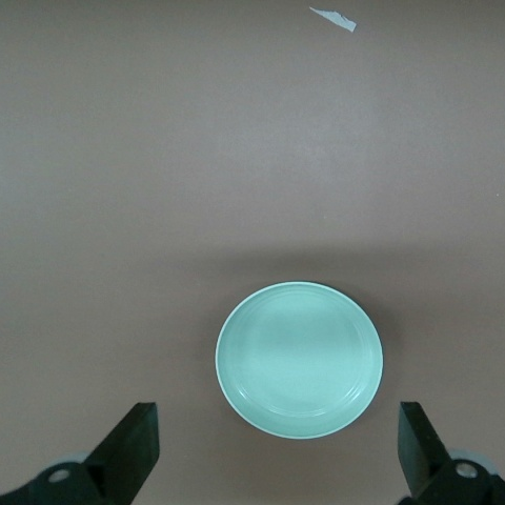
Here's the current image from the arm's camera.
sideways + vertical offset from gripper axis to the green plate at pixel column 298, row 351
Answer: Shift 0.1 centimeters right and 8.3 centimeters down.
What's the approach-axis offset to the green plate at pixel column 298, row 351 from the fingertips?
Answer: 33.0 centimeters more.
